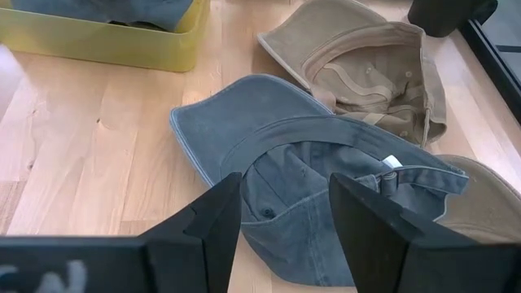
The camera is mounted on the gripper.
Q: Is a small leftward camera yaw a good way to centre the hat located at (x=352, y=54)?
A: No
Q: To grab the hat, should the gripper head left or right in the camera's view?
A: Right
